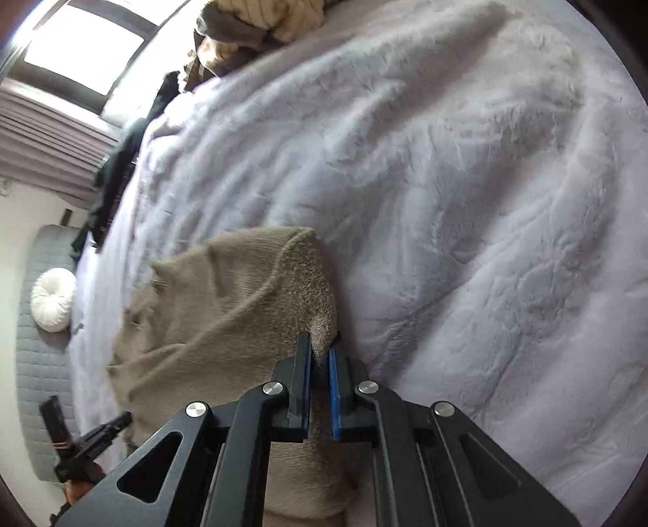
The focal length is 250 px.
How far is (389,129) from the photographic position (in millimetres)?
112

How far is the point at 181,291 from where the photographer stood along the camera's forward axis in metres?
0.191

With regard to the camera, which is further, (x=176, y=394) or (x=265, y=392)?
(x=176, y=394)

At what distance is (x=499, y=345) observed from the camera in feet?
0.255

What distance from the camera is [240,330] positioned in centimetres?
14.3

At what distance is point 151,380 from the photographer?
0.206 m

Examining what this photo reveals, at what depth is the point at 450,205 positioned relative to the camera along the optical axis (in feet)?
0.318

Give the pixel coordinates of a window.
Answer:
(81, 53)

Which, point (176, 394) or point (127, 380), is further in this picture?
point (127, 380)

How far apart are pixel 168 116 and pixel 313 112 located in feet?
1.547

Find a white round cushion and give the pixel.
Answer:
(53, 300)

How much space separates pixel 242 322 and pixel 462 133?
0.158 meters

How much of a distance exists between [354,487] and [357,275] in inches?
4.57

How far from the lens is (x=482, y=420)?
0.245 feet

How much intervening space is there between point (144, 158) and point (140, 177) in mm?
61

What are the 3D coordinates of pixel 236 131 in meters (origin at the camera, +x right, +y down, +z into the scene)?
(-0.071, -0.124, 0.177)

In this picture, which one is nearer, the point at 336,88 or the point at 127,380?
the point at 336,88

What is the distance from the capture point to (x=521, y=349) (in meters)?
0.071

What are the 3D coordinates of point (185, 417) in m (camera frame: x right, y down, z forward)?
(-0.040, 0.042, 0.058)
